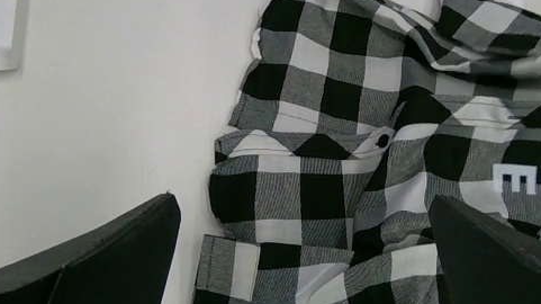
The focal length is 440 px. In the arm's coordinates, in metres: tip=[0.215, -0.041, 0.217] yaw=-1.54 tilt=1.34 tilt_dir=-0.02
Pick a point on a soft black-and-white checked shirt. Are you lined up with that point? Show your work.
Soft black-and-white checked shirt: pixel (376, 108)
Going straight down, the gripper lands at: (257, 292)
Offset right in the picture ≈ 0.107 m
Offset up in the picture ≈ 0.181 m
Picture right, in the arm's axes = (cos(yaw), sin(yaw)) = (cos(-1.54), sin(-1.54)) = (0.031, -1.000)
Picture up, in the arm's axes = (-sin(yaw), cos(yaw)) = (1.000, 0.031)
Move = offset right × picture right + offset up × picture up = 0.107 × (0.031, -1.000) + 0.181 × (1.000, 0.031) = (0.184, -0.101) m
New position = tip + move = (0.215, -0.041) + (0.184, -0.101) = (0.399, -0.142) m
Length of the move = √(0.184² + (-0.101)²) = 0.210 m
Lined up (within 0.02 m)? 0.210 ≥ 0.02, so no
